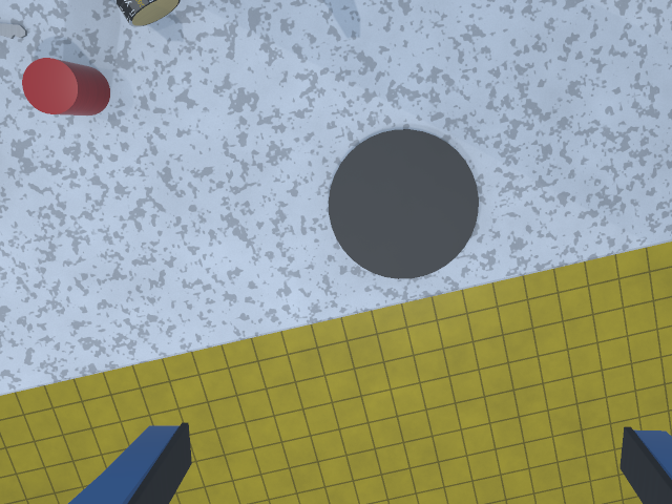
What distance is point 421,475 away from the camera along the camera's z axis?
1154mm

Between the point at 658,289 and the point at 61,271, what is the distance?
1022 millimetres

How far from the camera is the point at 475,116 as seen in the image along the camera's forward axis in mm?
367

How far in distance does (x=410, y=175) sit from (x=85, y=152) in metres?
0.206

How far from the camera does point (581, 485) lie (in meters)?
1.146

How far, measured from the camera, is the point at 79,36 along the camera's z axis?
1.206 ft

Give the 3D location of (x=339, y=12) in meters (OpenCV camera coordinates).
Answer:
(0.003, -0.146, 0.358)

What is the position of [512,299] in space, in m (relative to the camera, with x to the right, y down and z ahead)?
(0.329, 0.089, 1.072)

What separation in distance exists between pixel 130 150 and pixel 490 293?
0.819 m

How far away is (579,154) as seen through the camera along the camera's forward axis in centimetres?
36.9

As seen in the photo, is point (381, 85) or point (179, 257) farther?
point (179, 257)

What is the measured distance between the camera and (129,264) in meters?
0.397

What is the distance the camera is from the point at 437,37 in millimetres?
358

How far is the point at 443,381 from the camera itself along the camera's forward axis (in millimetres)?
1111

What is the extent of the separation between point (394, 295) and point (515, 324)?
29.81 inches
